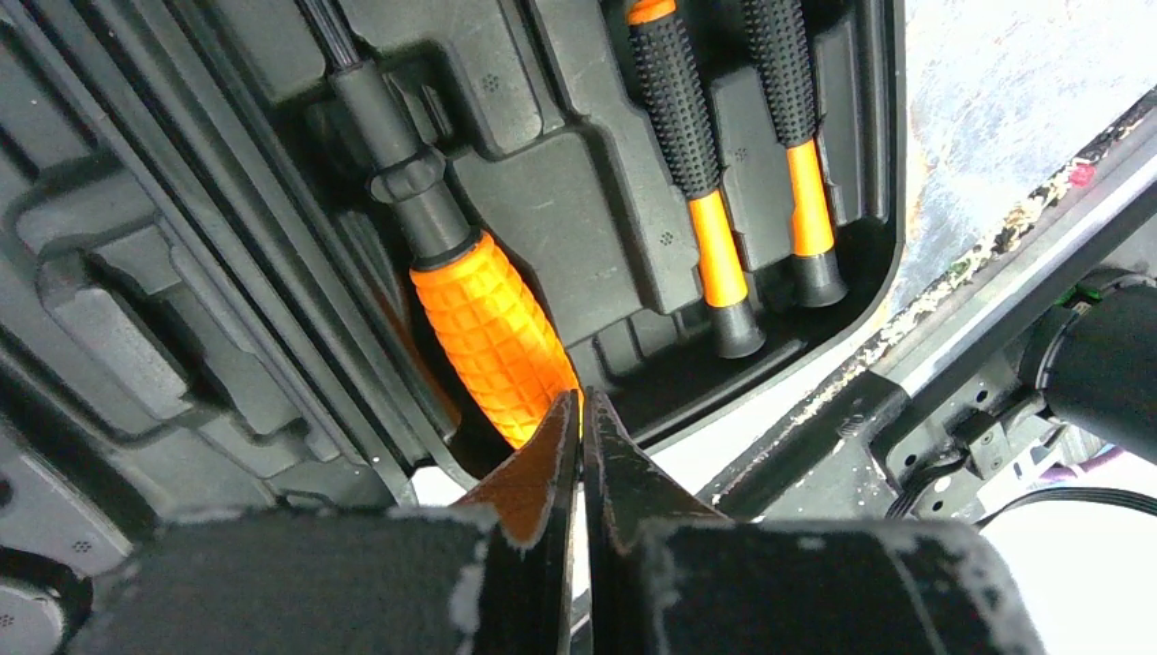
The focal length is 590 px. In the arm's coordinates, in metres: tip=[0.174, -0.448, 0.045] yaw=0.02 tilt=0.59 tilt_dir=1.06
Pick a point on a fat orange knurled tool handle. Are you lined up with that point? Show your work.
Fat orange knurled tool handle: pixel (493, 335)
Going straight down, the gripper lands at: (558, 371)
Gap right in the picture: about -0.021 m
Gap up in the picture: about 0.020 m
Picture right, in the arm's axes = (cos(yaw), sin(yaw)) = (cos(0.02), sin(0.02)) = (1.000, 0.020)
Picture up, in the arm's axes = (-sin(yaw), cos(yaw)) = (-0.020, 1.000)
Move = gap right * picture right + gap up * picture up = -0.021 * (1.000, 0.020) + 0.020 * (-0.020, 1.000) = (-0.021, 0.020) m
New position = tip + move = (0.174, -0.448) + (-0.021, 0.020) = (0.153, -0.428) m
Distance to move = sqrt((-0.021)^2 + 0.020^2) = 0.029 m
Lined up (within 0.02 m)? 0.029 >= 0.02, so no
